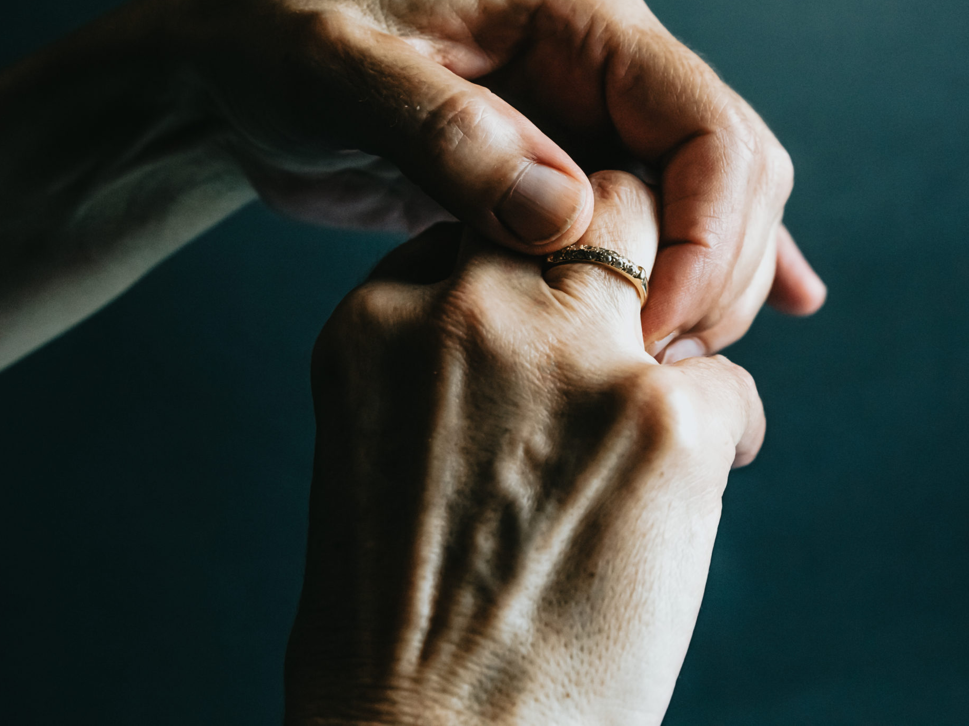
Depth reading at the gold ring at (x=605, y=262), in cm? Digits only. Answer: 19.4
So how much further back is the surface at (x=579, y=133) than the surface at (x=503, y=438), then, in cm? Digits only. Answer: 8.1
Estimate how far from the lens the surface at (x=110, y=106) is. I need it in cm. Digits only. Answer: 27.0
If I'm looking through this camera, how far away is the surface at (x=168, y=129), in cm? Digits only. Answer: 27.8
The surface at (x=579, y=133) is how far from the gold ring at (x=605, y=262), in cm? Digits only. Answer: 6.3
